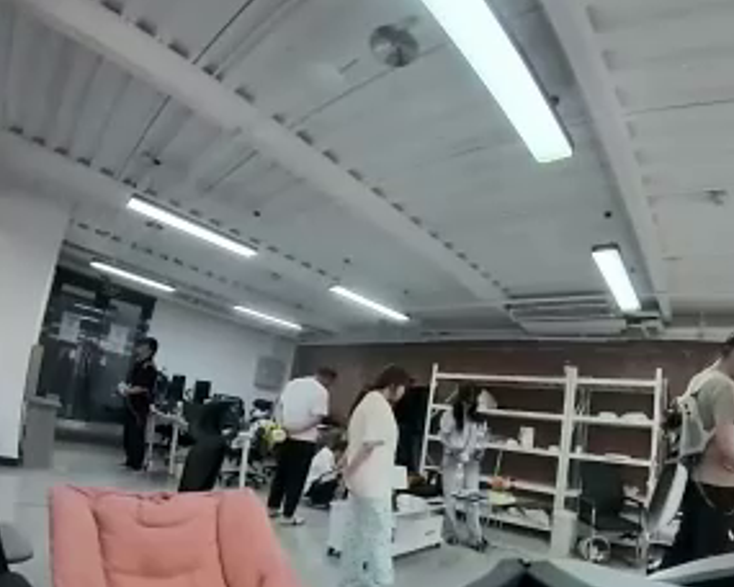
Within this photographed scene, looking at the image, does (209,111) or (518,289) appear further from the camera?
(518,289)

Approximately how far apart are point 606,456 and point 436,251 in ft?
9.390

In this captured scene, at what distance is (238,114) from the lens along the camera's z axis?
8.372 ft

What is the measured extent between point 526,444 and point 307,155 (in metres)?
3.735

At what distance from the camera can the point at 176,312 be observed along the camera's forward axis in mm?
5812

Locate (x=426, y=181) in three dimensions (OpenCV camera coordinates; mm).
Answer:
(416, -861, 3003)

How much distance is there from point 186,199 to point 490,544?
4.651 m

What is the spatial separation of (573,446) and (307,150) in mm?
3922

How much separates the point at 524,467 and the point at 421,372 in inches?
87.89

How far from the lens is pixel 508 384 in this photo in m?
4.772

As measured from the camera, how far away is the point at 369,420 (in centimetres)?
241.4

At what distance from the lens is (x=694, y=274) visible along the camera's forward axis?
285.3 centimetres

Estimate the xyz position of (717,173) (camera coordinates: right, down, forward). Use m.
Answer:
(2.065, -0.900, 1.773)

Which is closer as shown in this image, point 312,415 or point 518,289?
point 312,415

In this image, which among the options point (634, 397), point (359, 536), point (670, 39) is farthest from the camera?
point (634, 397)

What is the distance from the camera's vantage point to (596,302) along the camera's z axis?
391.1 cm

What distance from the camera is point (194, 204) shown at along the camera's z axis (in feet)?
13.840

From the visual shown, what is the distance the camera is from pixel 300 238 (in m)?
4.565

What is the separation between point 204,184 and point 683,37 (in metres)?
3.735

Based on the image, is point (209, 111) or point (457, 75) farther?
point (209, 111)

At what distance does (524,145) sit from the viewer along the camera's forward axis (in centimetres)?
229.8

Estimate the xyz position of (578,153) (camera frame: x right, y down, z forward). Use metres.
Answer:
(1.241, -0.948, 2.183)

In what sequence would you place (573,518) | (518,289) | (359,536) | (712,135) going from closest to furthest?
(712,135) → (359,536) → (573,518) → (518,289)
